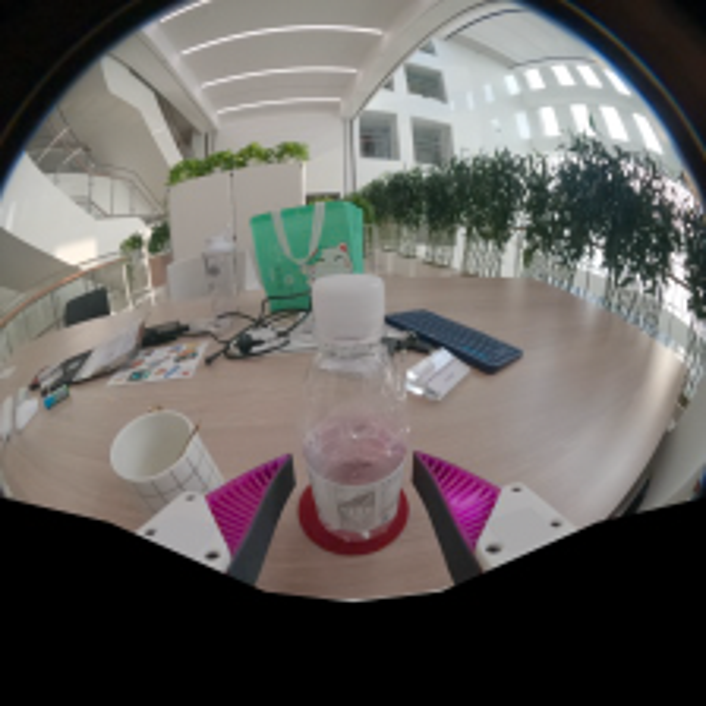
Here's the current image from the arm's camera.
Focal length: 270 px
Input: Has the white cup @ [159, 455] got more than 12 cm of space between it and the camera?
Output: Yes
Input: Has the green bag @ [310, 250] got more than 30 cm of space between it and the camera?
Output: Yes
Input: Has the round table @ [568, 379] got more than 60 cm of space between it and the camera?
Output: No
Input: Has the dark keyboard @ [464, 338] got more than 30 cm of space between it and the camera?
Output: Yes
Input: Has the spot at pixel [294, 439] got more than 10 cm of space between it and the camera?
Output: Yes
Input: Has the spot at pixel [543, 442] got more than 50 cm of space between it and the camera?
Output: No
Input: What depth would a depth sensor at the camera report for the spot at pixel [490, 389]? No need to be exact.
Output: Around 34 cm.
